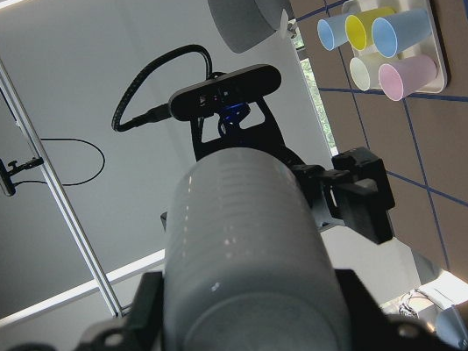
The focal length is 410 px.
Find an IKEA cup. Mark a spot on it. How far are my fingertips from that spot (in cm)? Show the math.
Where the fingertips would meet: pixel (248, 290), depth ≈ 16.0 cm
IKEA cup: pixel (404, 76), depth ≈ 75.4 cm
Forward = object depth − fingertip depth = 75.4 − 16.0 = 59.4 cm
Right of the fingertips ≈ 33.2 cm
Down from the fingertips ≈ -18.0 cm
Total distance = √(forward² + right² + down²) = √(59.4² + 33.2² + (-18.0)²) = 70.4 cm
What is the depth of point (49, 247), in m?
2.521
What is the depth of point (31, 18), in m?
2.256
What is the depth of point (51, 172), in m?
1.285
